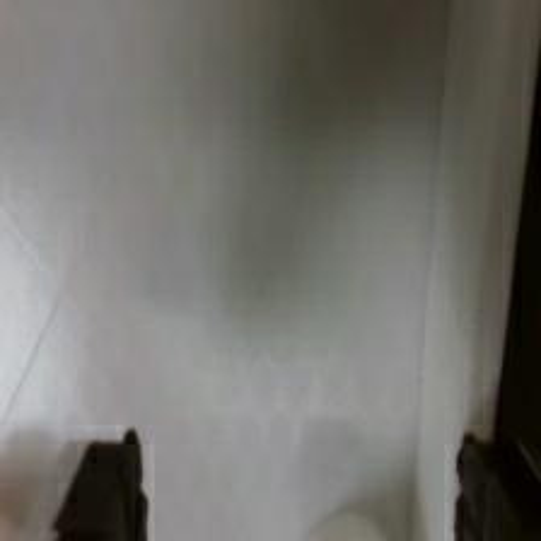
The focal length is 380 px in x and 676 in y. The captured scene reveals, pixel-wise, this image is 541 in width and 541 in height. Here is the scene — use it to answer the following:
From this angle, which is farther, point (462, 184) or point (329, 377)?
point (329, 377)

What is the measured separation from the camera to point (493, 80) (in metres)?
0.08

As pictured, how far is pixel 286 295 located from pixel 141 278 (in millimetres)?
39

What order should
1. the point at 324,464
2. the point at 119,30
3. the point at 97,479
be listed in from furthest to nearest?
1. the point at 324,464
2. the point at 119,30
3. the point at 97,479

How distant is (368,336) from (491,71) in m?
0.05

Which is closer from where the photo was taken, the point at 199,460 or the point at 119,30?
the point at 119,30

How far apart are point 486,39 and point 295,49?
43mm

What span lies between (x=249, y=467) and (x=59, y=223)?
0.07 m

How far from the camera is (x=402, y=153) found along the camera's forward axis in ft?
0.32

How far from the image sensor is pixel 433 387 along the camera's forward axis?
10.3 centimetres

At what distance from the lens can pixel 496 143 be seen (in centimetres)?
8.6

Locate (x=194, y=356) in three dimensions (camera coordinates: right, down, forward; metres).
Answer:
(-0.023, 0.014, 0.108)

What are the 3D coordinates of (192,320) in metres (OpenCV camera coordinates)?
(-0.023, 0.008, 0.106)

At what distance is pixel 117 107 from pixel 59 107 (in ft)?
0.05

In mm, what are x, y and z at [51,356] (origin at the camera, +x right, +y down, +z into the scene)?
(-63, 14, 108)

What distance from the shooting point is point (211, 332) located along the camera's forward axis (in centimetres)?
10.6

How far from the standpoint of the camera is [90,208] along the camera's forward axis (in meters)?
0.10

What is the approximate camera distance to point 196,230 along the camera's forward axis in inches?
3.97

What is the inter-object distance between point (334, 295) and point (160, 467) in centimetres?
5.9

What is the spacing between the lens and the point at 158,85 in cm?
9.4

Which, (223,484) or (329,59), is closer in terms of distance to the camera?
(329,59)

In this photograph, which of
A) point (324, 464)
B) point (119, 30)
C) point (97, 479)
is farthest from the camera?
point (324, 464)

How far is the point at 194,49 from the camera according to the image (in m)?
0.09
